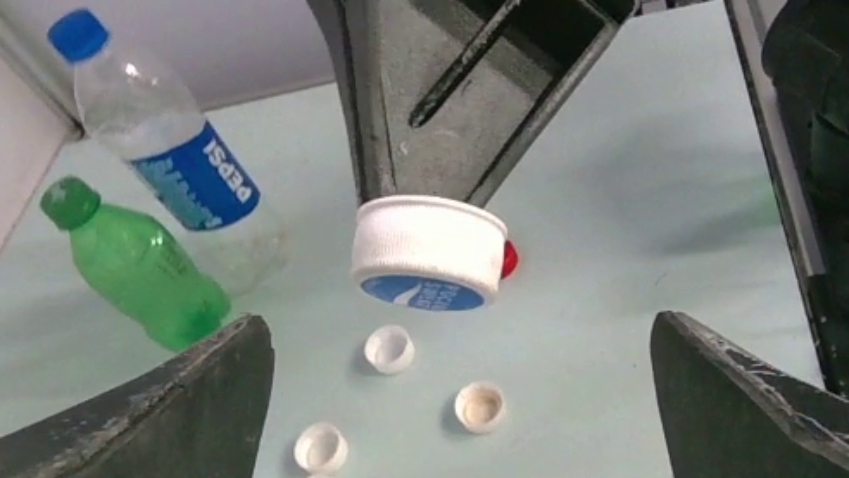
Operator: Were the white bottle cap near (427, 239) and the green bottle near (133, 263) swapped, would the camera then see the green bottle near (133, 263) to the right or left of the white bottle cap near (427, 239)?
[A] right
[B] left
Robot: A
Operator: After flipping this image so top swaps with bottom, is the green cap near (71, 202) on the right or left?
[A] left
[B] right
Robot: A
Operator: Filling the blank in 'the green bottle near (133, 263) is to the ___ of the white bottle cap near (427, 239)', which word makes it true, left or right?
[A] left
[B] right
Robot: A
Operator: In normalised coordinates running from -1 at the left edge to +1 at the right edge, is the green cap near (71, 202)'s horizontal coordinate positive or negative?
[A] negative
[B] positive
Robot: A
